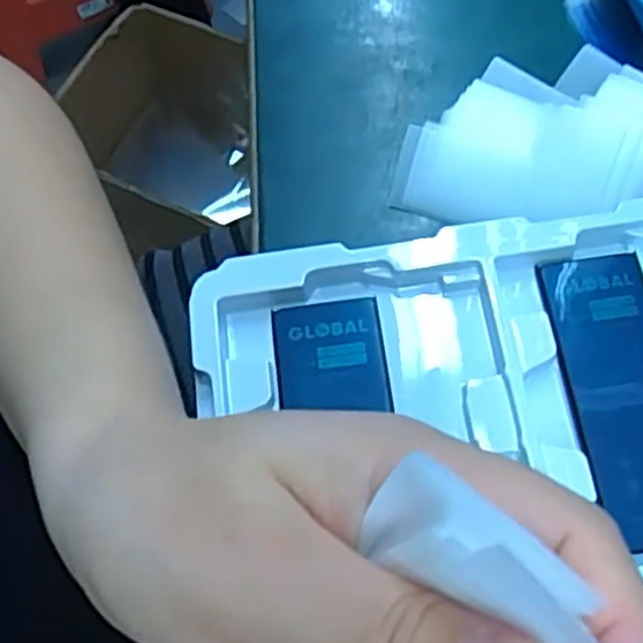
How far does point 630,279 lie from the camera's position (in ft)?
0.90

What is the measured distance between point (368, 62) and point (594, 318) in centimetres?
20.0

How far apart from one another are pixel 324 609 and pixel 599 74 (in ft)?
1.01

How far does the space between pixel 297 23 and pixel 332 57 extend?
30 mm

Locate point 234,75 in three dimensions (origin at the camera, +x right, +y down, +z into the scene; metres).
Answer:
(-0.105, -0.314, 1.007)

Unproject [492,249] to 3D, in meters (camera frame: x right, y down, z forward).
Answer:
(0.065, -0.027, 0.278)

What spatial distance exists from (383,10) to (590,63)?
4.59 inches

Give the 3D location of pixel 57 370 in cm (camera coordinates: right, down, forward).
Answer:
(-6.4, 1.3, 19.8)

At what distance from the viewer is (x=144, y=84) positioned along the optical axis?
3.463 feet

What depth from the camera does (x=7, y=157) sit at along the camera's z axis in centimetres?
27.8

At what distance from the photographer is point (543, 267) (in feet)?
0.92

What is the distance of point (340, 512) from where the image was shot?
144 mm

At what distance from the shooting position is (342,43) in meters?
0.41

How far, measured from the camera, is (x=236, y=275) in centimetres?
28.2

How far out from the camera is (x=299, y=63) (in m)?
0.40

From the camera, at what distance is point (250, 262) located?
285mm

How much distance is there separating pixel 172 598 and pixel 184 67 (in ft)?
3.18
